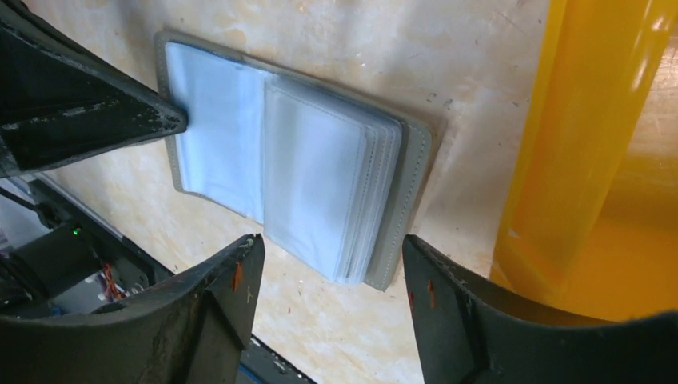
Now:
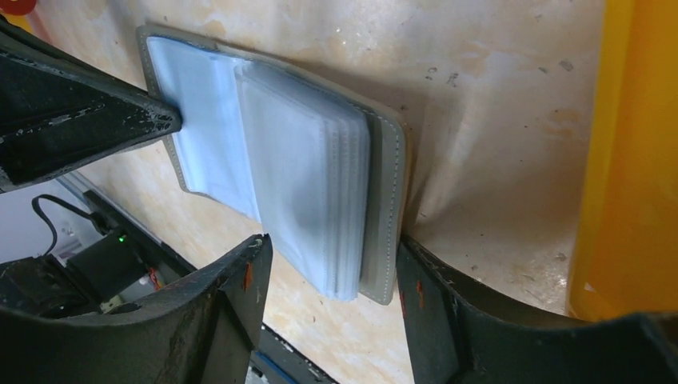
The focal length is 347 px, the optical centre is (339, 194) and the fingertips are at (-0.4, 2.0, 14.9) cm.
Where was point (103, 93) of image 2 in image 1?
[119, 90]
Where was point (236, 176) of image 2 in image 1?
[241, 178]
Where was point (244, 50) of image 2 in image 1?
[266, 63]
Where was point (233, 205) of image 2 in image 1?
[231, 204]
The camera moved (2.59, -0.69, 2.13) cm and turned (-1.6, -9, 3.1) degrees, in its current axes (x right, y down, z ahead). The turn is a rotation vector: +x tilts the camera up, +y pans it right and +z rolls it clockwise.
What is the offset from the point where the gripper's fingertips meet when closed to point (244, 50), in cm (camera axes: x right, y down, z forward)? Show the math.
In image 1: (266, 63)
Lens distortion: small
Without the rotation = (266, 63) rotated by (1.6, 9, -3.1) degrees = (314, 57)
Disparity in x = 314 − 244 = 70 px
Pixels from centre = 314 − 339 = -25 px
Depth = (focal length × move right − pixels from centre × move ahead) / disparity = (347 × 2.59 − (-25) × 2.13) / 70 = (898.73 − (-53.25)) / 70 = 951.98 / 70 = 13.6 cm
Right of the camera = (x − centre x) × depth / focal length = (244 − 339) × 13.6 / 347 = -3.7 cm
Down from the camera = (y − centre y) × depth / focal length = (50 − 194) × 13.6 / 347 = -5.6 cm
From the fingertips = (right, down, depth) − fingertips = (-3.7, -5.6, 13.6) − (-0.4, 2.0, 14.9) = (-3.3, -7.6, -1.3) cm
Would the fingertips close on that exact spot? no
